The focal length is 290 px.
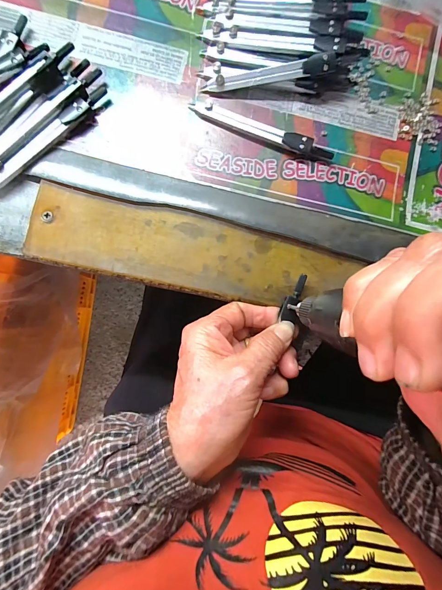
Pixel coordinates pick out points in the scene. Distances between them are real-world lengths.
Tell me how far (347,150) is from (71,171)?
0.21 meters

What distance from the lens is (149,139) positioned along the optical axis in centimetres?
22.8

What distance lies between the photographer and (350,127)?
24.0cm

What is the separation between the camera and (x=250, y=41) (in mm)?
230

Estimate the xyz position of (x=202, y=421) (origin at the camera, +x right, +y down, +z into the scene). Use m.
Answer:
(-0.011, 0.071, 0.165)

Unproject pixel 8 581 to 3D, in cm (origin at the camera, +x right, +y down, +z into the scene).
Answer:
(-12.2, 16.3, 16.4)

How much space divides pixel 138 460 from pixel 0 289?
36.5cm

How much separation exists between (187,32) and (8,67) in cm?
13.7

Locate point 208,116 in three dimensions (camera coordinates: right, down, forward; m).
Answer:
(-0.011, -0.138, 0.228)

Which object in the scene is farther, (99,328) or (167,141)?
(99,328)

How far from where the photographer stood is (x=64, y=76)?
21.4 centimetres

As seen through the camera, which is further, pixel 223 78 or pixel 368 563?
pixel 223 78

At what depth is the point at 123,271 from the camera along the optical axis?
8.47 inches

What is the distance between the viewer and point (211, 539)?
179 millimetres

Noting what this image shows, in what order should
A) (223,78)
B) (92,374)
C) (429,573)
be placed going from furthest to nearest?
(92,374) > (223,78) > (429,573)

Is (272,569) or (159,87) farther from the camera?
(159,87)

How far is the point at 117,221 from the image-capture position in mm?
219

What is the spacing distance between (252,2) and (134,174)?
0.532 feet

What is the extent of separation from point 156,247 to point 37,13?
0.21m

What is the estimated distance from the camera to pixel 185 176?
0.22 metres

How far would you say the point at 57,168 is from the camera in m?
0.21

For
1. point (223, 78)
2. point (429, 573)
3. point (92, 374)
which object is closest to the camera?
point (429, 573)

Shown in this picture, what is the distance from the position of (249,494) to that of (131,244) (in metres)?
0.20
